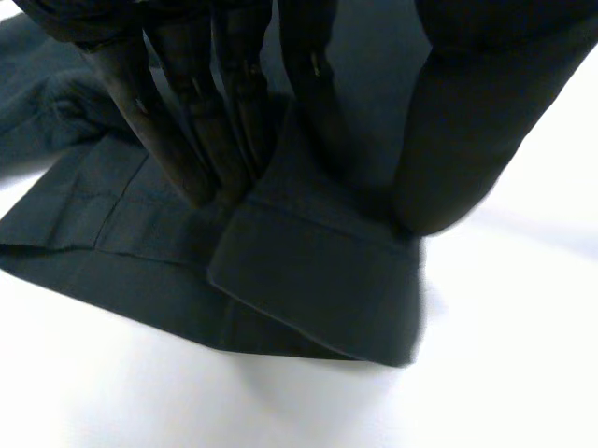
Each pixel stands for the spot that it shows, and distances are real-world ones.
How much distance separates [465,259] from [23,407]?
0.284 meters

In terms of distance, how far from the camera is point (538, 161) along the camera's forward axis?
0.298 meters

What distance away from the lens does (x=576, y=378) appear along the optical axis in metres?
0.212

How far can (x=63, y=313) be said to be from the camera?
231mm

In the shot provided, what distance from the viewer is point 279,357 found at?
0.217 m

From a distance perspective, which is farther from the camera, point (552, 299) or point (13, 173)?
point (13, 173)

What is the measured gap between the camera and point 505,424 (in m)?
0.199

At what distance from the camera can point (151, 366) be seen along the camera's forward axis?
21.4cm

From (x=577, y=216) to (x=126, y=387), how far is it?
1.075ft

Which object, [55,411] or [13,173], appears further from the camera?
[13,173]

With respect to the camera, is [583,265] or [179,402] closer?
[179,402]

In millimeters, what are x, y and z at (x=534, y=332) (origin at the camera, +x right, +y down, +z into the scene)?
(146, 66, 226)

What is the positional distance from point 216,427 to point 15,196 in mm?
230

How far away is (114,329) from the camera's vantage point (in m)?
0.224

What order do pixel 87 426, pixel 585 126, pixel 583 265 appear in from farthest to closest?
pixel 585 126
pixel 583 265
pixel 87 426

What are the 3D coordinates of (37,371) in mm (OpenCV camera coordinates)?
(-154, 85, 213)

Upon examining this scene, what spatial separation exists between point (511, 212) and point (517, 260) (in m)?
0.041

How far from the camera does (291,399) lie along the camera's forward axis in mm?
205

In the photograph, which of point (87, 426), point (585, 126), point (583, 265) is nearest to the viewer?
point (87, 426)

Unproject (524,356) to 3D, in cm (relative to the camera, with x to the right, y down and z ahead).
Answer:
(13.5, 7.8, 21.8)

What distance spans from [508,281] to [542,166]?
0.115 m

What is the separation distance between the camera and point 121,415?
0.201 meters

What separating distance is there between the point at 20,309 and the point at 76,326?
1.61 inches
